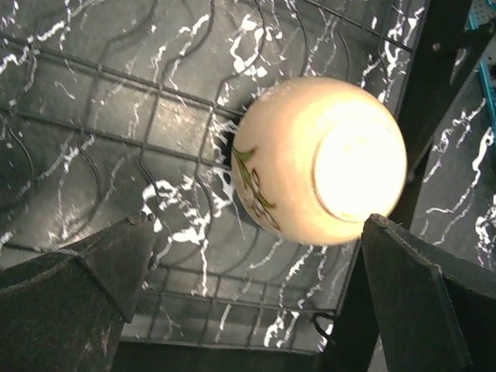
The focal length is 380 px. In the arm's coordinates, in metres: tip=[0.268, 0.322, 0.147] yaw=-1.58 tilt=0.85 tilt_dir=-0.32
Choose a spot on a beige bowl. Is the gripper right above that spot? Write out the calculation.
Beige bowl: at (319, 150)
Spot straight below the gripper: (200, 188)
Offset right in the picture ≈ 0.050 m
Offset up in the picture ≈ 0.027 m
Picture right, in the arm's axes = (cos(yaw), sin(yaw)) = (cos(-1.58), sin(-1.58)) = (-0.009, -1.000)
Picture up, in the arm's axes = (-sin(yaw), cos(yaw)) = (1.000, -0.009)
Move = offset right · picture right + offset up · picture up = 0.050 · (-0.009, -1.000) + 0.027 · (1.000, -0.009) = (0.027, -0.050) m
Goal = tip + move = (0.268, 0.322) + (0.027, -0.050) = (0.295, 0.272) m
Length of the move = √(0.027² + (-0.050)²) = 0.057 m
Lined up (within 0.02 m)? 0.057 ≥ 0.02, so no
